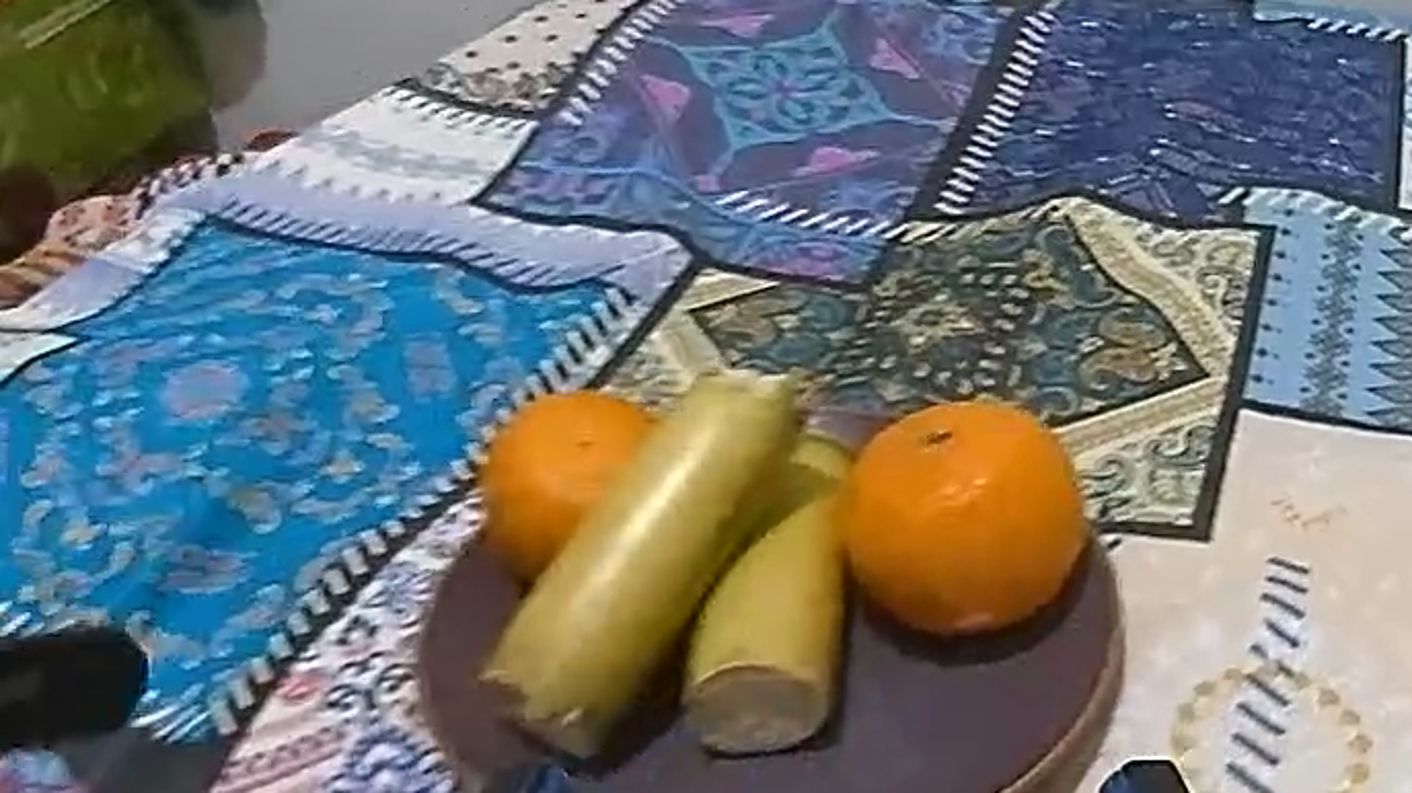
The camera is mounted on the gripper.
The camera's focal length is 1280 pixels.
To move the small orange at (x=960, y=510) to the centre of the picture, should it be slid right or left?
[A] right [B] left
[B]
Is the small orange at (x=960, y=510) more or less of a hazard to an arm working on the right side of the view than to one on the left?
[A] more [B] less
[A]
